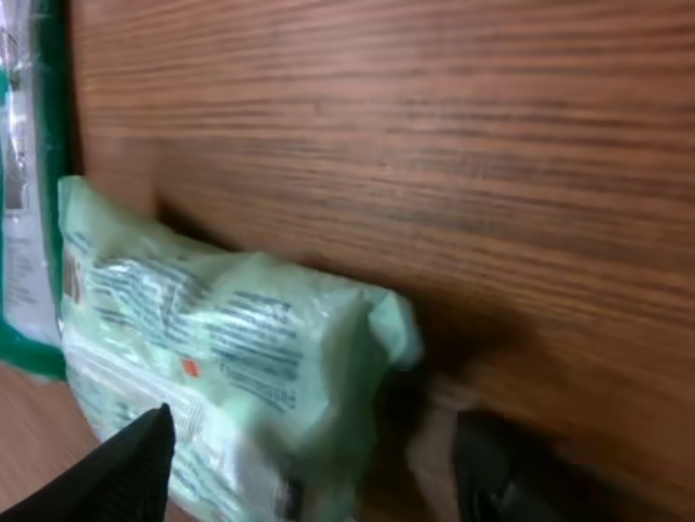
Distance of point column 404, row 347 from the lens?
[A] 3.5 inches [B] 1.7 inches [C] 2.4 inches
[A] 3.5 inches
What distance is point column 581, row 158 from the camera at?
[A] 11.1 inches [B] 6.0 inches [C] 3.2 inches [D] 1.7 inches
[C] 3.2 inches
Camera-to-point column 349, row 105 range?
[A] 6.8 inches [B] 4.2 inches
[B] 4.2 inches
Of point column 241, row 460 and point column 187, row 29, which sits deeper in the scene?
[A] point column 241, row 460 [B] point column 187, row 29
[B] point column 187, row 29
What's the distance to point column 681, row 382 from the camera position?
[A] 3.0 inches [B] 4.8 inches
[A] 3.0 inches
Depth to point column 459, row 461, please.
[A] 5.2 inches [B] 3.7 inches
[B] 3.7 inches
I'm wondering how far point column 459, row 461 is from point column 681, row 382.
[A] 3.2 inches [B] 1.6 inches
[B] 1.6 inches
